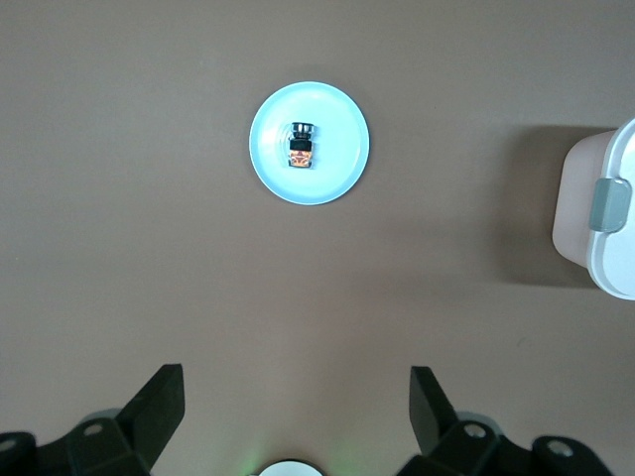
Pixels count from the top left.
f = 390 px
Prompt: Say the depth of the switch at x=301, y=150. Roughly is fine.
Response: About 0.58m

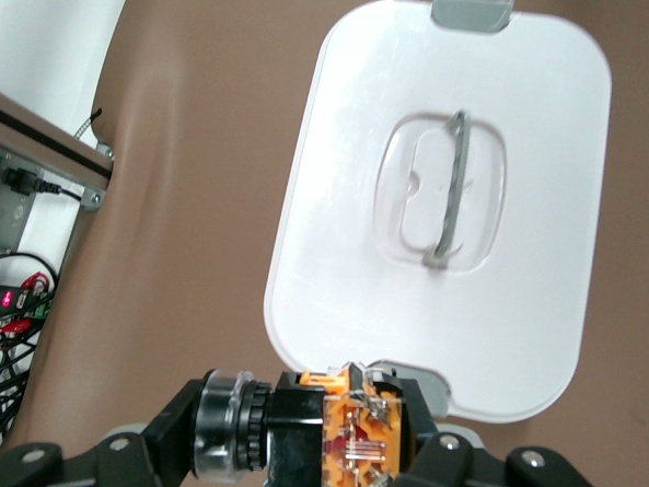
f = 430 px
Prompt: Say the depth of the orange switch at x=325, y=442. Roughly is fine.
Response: About 0.12m

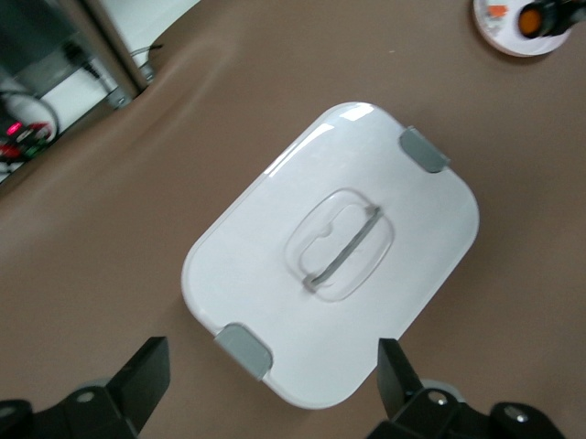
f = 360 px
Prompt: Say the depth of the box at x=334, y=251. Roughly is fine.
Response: About 0.40m

